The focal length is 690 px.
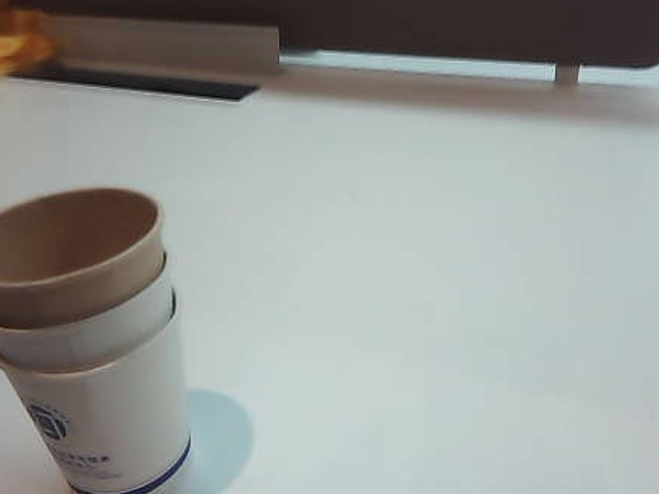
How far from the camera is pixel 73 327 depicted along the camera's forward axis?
0.777 ft

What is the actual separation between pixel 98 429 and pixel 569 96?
59.3cm

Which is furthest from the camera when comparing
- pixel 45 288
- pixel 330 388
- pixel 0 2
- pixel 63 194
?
pixel 0 2

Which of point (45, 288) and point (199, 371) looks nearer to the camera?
point (45, 288)

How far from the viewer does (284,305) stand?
0.421 m

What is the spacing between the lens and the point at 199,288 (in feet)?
1.459

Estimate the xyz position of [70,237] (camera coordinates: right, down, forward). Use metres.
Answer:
(-0.108, -0.004, 0.294)

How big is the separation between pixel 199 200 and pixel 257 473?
292mm

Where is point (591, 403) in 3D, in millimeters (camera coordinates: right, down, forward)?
(126, 76, 332)

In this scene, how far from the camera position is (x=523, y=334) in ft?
1.246

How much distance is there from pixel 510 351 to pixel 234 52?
0.594 meters

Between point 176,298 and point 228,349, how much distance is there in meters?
0.113

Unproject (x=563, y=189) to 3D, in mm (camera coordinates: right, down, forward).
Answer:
(178, -44, 526)

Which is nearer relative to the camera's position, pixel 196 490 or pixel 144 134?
pixel 196 490

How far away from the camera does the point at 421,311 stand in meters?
0.405

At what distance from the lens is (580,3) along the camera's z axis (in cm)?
67.8

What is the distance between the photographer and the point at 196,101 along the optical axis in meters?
0.773

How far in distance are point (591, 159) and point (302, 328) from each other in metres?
0.310

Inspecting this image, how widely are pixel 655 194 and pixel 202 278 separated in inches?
13.10

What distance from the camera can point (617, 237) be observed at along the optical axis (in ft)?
1.511

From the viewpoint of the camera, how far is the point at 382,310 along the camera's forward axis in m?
0.410

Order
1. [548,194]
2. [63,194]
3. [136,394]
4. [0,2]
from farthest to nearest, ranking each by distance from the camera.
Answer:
[0,2]
[548,194]
[63,194]
[136,394]
